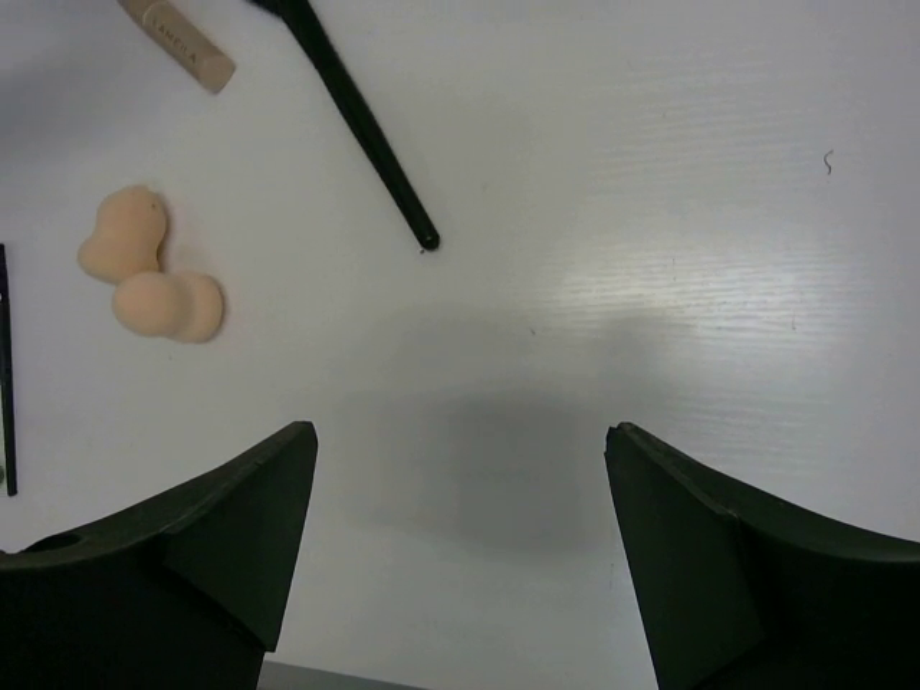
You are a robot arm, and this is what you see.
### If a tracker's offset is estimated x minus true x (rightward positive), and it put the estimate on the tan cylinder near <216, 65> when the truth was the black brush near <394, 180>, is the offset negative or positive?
Negative.

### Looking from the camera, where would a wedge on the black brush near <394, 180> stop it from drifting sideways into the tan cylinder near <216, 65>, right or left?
Left.

